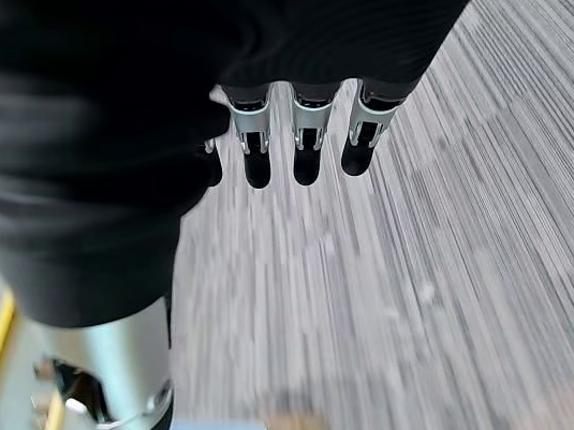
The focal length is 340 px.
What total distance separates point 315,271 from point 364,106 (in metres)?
0.778

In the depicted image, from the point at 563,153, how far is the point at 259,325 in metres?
0.854

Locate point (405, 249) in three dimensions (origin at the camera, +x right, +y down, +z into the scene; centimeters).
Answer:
(23.7, 6.9, 67.7)

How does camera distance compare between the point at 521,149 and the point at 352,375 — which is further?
the point at 352,375

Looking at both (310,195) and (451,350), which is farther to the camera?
(310,195)

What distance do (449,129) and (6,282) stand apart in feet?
2.364

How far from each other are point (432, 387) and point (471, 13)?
70.8cm

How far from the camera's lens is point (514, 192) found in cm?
53.5

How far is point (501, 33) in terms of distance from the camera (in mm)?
616

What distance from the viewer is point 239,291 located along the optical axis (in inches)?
46.85

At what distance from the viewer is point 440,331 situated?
57.9 centimetres

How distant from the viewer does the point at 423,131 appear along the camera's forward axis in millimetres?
707

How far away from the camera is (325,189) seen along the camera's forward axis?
92.4 cm

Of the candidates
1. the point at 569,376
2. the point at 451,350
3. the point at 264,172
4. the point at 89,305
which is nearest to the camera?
the point at 89,305

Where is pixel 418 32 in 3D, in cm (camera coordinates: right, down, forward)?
(2.9, -3.9, 7.5)

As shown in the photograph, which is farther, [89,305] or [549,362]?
[549,362]

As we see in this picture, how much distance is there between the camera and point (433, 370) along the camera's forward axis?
0.572 m

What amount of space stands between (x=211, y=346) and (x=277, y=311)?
437mm

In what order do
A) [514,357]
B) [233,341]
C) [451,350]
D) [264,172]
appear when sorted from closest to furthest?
[264,172] → [514,357] → [451,350] → [233,341]

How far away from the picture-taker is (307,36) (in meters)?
0.073

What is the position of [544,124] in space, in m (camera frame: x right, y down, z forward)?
(0.395, -0.138, 0.524)

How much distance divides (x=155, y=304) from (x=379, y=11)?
2.93 inches

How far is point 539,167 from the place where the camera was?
0.515 m
